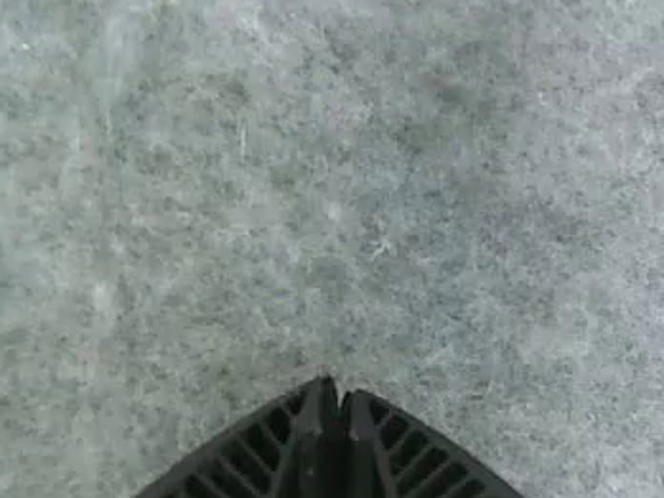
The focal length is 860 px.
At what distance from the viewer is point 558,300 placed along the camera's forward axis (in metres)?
0.158

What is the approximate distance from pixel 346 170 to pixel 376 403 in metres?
0.043

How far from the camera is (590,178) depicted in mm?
164

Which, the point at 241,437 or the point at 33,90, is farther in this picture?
the point at 33,90

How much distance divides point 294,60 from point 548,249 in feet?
0.189

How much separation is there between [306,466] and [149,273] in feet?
0.137

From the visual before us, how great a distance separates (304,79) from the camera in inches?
5.92

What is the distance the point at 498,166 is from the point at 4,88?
0.277 feet

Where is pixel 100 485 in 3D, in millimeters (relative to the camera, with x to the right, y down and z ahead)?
(-34, 35, 131)

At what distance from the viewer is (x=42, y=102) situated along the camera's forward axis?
0.453 feet

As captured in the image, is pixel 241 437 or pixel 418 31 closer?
pixel 241 437

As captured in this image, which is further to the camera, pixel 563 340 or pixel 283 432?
pixel 563 340

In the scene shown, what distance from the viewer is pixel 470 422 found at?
151 mm

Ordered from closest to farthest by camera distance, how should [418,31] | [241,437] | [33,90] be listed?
1. [241,437]
2. [33,90]
3. [418,31]

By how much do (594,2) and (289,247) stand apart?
0.080 metres

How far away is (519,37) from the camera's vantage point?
0.539ft

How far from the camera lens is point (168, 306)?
0.138 metres

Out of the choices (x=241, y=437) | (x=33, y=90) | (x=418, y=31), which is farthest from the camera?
(x=418, y=31)

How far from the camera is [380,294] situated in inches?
5.85

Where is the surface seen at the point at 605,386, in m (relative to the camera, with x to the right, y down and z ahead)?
(0.051, 0.026, 0.158)

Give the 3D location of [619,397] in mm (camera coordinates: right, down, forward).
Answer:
(53, 28, 159)

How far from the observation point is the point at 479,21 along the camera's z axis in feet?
0.533

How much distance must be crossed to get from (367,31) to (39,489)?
92mm
